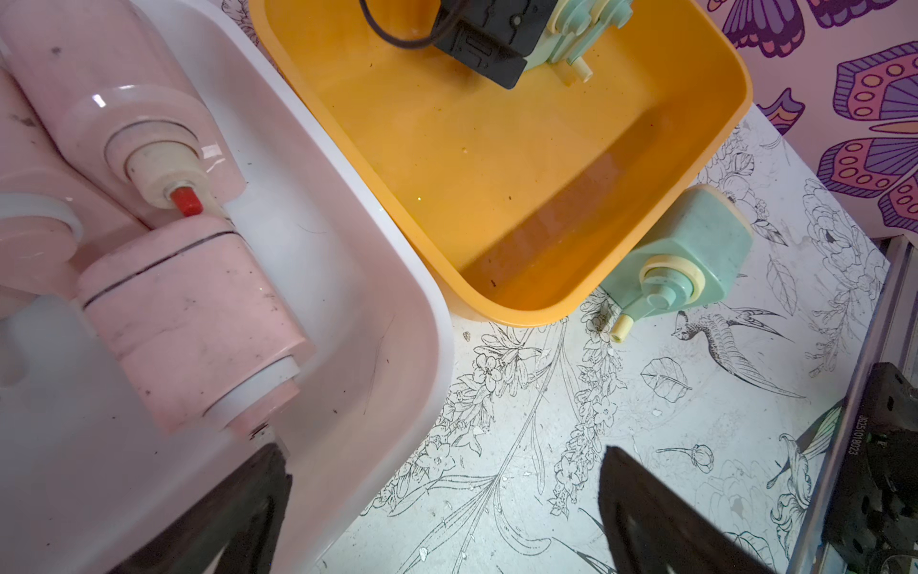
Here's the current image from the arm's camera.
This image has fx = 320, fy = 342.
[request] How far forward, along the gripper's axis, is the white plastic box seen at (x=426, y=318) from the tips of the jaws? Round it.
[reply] 7 centimetres ahead.
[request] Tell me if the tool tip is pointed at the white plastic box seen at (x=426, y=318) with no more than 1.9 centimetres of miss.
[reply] yes
